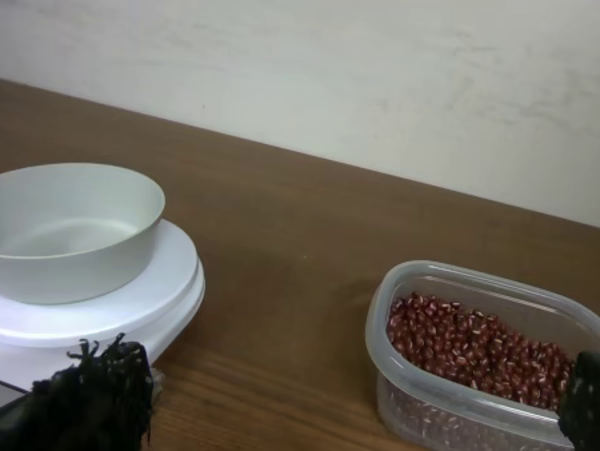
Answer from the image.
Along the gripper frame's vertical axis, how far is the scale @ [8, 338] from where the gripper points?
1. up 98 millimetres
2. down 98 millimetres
2.
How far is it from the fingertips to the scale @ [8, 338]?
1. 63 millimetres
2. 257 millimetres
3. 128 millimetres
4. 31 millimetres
2.
